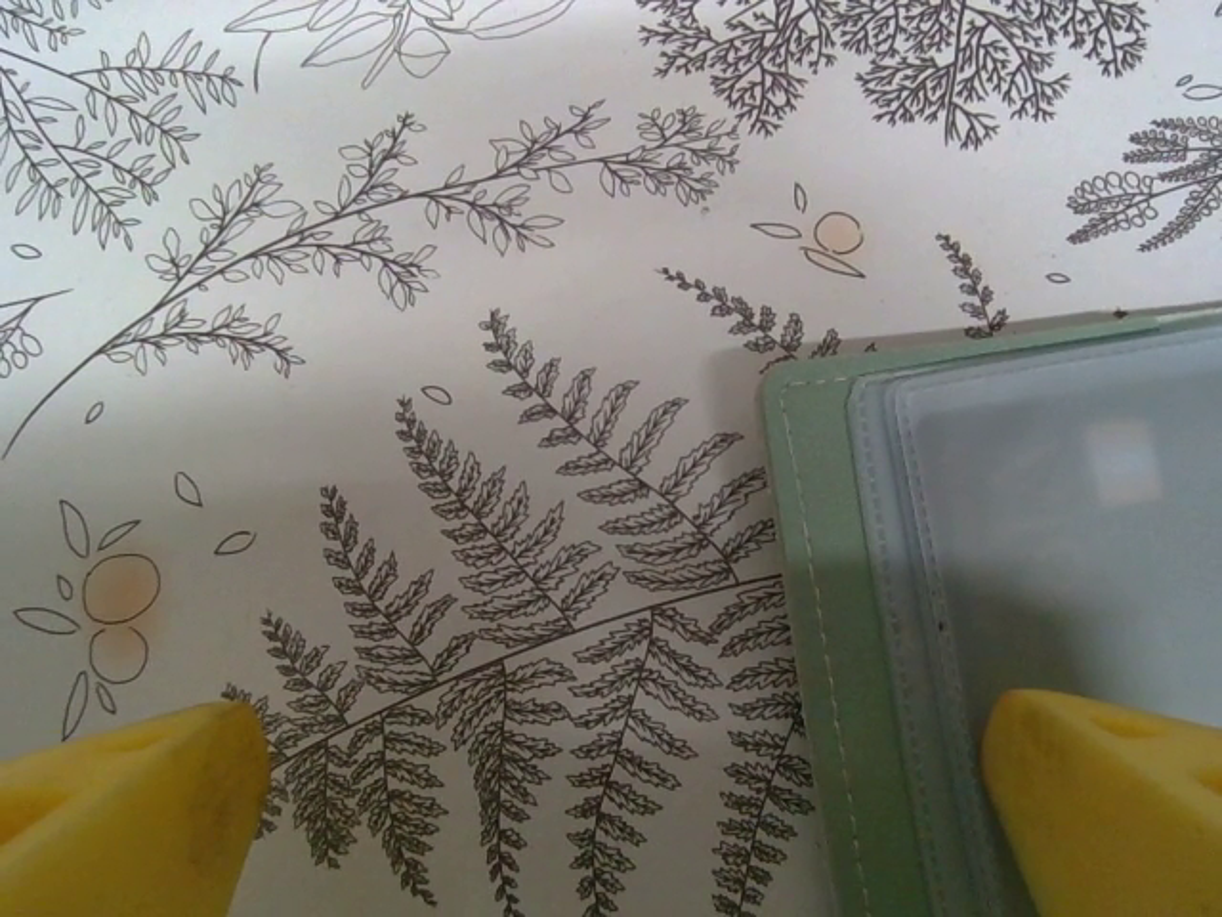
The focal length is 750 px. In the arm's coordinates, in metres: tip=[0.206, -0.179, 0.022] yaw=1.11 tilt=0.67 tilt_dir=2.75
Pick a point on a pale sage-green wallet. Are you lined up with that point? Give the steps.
Pale sage-green wallet: at (999, 505)
Where the gripper would land if lowered straight down: (635, 719)
Offset right in the image ≈ 0.050 m
Offset up in the image ≈ 0.028 m
Image right, in the arm's axes = (cos(yaw), sin(yaw)) = (cos(1.11), sin(1.11)) = (0.445, 0.896)
Image up, in the arm's axes = (-sin(yaw), cos(yaw)) = (-0.896, 0.445)
Move = offset right × image right + offset up × image up = 0.050 × (0.445, 0.896) + 0.028 × (-0.896, 0.445) = (-0.003, 0.057) m
New position = tip + move = (0.206, -0.179) + (-0.003, 0.057) = (0.203, -0.122) m
Distance to move = √((-0.003)² + 0.057²) = 0.057 m
Lined up (within 0.02 m)? 0.057 ≥ 0.02, so no
